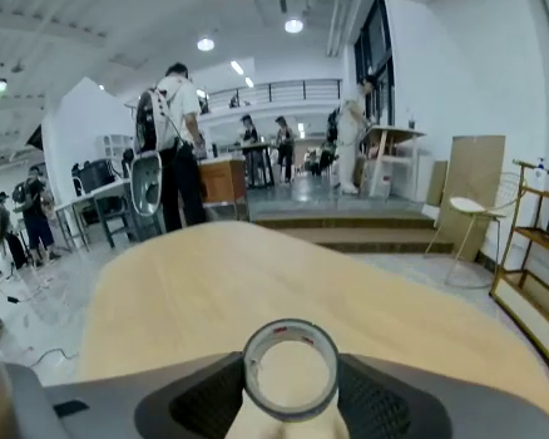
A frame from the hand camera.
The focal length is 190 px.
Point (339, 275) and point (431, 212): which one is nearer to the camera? point (339, 275)
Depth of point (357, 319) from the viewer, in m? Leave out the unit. 0.211
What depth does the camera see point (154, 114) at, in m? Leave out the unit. 1.184
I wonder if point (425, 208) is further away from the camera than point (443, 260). Yes.
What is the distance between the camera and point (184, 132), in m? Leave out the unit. 1.365
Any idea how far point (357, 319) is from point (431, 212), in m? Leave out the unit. 2.084
